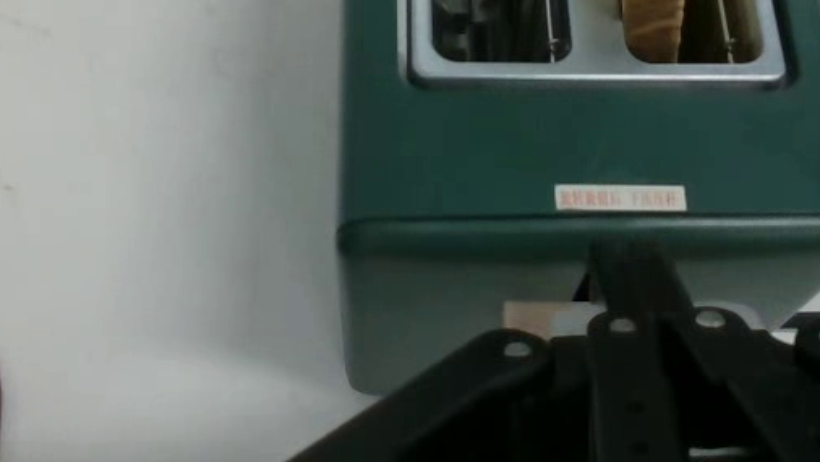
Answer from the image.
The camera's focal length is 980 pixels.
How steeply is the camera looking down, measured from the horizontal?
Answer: 67 deg
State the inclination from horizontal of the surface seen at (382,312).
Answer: 88 deg
